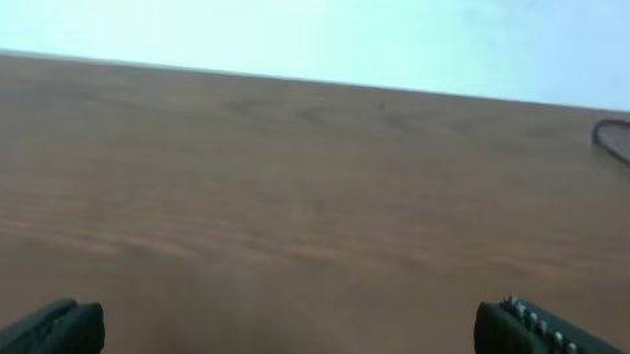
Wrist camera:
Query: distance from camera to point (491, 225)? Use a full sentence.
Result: The range from the camera to point (491, 225) is 40.9 cm.
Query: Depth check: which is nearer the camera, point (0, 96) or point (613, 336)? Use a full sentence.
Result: Comparing point (0, 96) with point (613, 336), the nearer to the camera is point (613, 336).
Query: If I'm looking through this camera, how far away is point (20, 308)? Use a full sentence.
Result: The distance from the camera to point (20, 308) is 26.6 cm.
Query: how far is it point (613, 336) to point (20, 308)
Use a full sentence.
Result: Point (20, 308) lies at a distance from point (613, 336) of about 41.7 cm.
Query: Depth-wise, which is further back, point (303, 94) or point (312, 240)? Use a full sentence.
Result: Comparing how far point (303, 94) and point (312, 240) are from the camera, the farther is point (303, 94).
